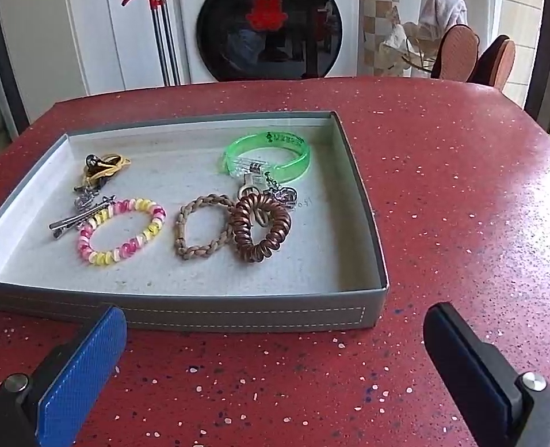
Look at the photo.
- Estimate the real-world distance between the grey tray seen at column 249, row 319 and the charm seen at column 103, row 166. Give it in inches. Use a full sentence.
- The grey tray seen at column 249, row 319 and the charm seen at column 103, row 166 sit about 8.2 in from each other.
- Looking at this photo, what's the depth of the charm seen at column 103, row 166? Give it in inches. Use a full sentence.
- Measured from the camera, the charm seen at column 103, row 166 is 11.5 in away.
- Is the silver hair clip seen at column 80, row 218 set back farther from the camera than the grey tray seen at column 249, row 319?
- yes
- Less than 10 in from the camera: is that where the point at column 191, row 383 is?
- yes
